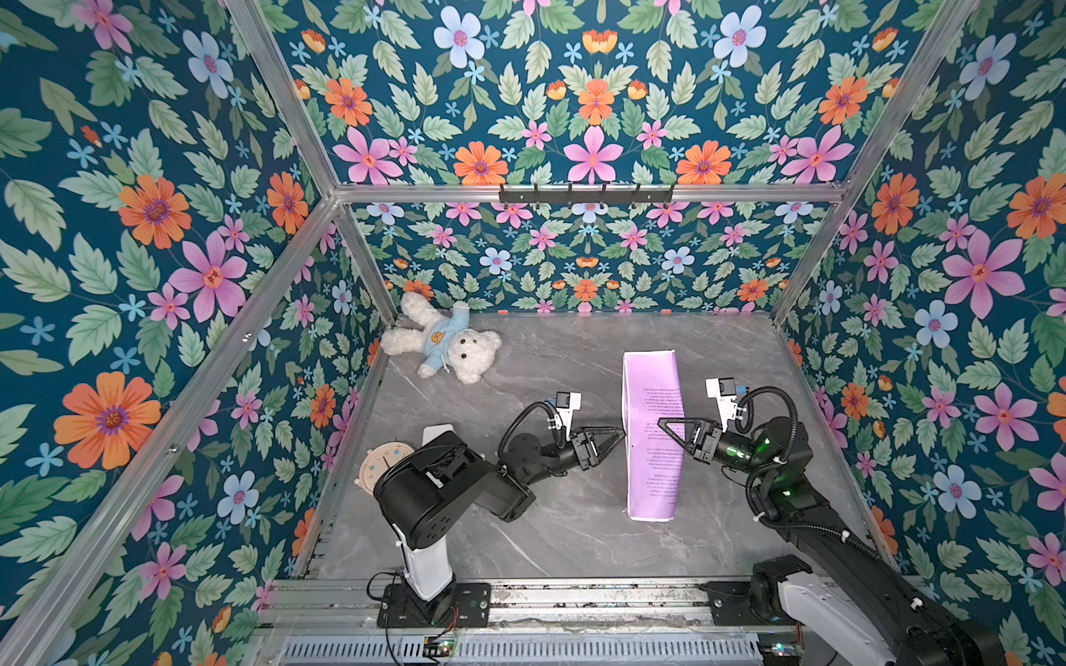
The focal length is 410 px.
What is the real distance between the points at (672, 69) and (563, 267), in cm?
51.9
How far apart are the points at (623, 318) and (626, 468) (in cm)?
59.8
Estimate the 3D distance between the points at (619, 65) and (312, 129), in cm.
63.7
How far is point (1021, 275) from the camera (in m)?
0.607
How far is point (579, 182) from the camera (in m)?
0.946
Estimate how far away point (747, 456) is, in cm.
65.1
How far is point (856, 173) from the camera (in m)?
0.902
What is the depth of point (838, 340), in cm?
101.5
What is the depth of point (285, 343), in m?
0.826
